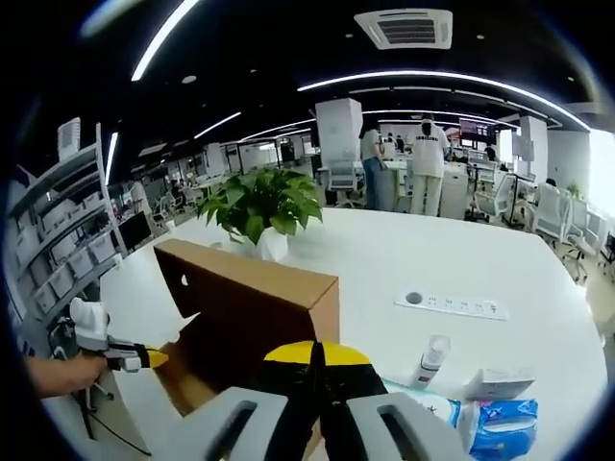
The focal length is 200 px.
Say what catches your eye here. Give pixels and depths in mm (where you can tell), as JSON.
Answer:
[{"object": "lid", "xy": [255, 298]}, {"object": "white box", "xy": [500, 382]}, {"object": "power strip", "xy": [452, 305], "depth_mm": 376}, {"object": "small bottle", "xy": [430, 360], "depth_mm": 194}]

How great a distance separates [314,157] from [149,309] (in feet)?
17.547

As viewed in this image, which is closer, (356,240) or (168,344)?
(168,344)

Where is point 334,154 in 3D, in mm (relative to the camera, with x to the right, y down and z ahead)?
(464, -2534, 5132)

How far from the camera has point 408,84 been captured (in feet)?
10.937

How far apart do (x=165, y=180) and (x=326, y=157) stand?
4.906 m

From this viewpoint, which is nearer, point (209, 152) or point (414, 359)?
point (414, 359)

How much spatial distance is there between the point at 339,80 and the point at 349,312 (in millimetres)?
4302

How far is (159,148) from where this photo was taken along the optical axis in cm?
418.6

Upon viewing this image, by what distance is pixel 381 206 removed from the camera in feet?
9.882

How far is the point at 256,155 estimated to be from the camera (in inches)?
219.71

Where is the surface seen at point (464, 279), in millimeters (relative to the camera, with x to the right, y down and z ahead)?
(398, 87, 443)

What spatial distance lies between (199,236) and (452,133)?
21.923 feet

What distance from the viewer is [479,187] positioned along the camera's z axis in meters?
2.354

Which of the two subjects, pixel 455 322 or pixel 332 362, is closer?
pixel 332 362

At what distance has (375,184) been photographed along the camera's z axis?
2.906 meters

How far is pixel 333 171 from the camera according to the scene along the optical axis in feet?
10.440

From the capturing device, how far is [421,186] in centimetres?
221.6
